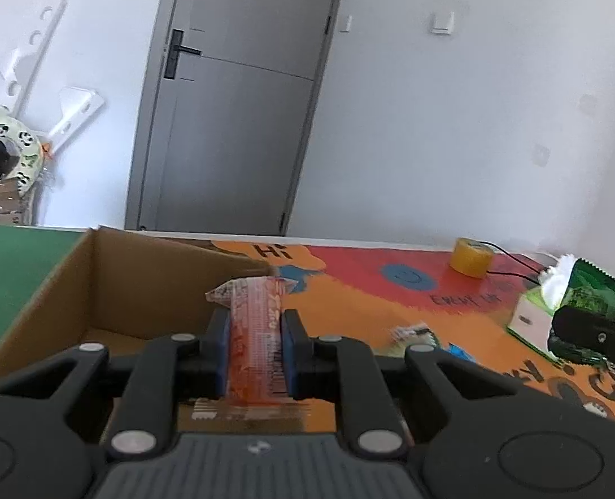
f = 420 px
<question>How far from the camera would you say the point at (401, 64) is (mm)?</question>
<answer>Maybe 1467 millimetres.</answer>
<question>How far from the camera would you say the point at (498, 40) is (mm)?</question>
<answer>Maybe 1062 millimetres.</answer>
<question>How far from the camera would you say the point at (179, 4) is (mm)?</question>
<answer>Maybe 1551 millimetres.</answer>
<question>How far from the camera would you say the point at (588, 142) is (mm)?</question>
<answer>Maybe 843 millimetres.</answer>
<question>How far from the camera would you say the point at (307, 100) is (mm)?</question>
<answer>Maybe 2027 millimetres.</answer>
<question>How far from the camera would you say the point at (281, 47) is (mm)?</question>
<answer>Maybe 1848 millimetres.</answer>
